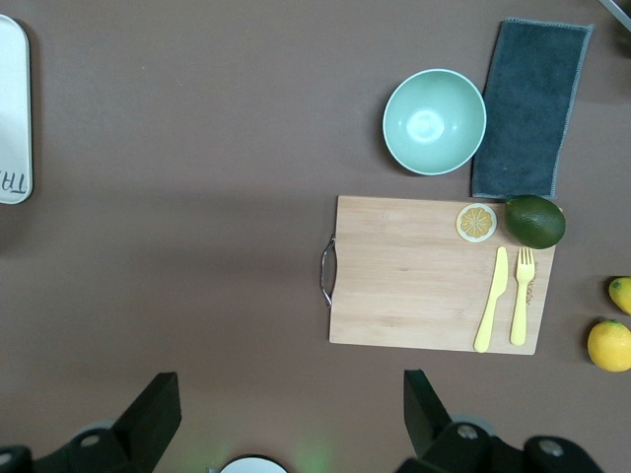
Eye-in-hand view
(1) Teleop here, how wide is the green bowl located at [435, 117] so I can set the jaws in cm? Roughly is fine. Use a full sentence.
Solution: The green bowl located at [435, 117] has a width of 13 centimetres.
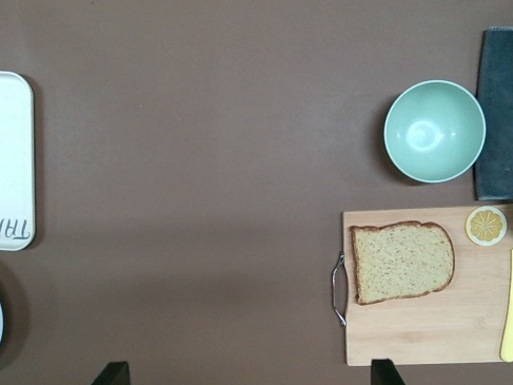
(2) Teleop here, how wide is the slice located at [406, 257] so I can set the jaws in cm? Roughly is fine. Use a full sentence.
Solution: The slice located at [406, 257] has a width of 14 centimetres.
